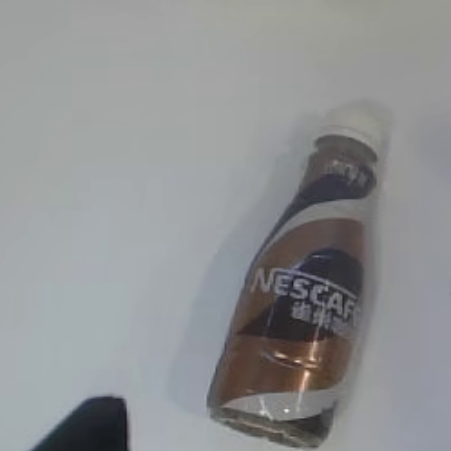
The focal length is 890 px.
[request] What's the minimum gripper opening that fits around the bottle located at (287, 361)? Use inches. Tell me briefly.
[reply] The bottle located at (287, 361): about 2.1 inches.
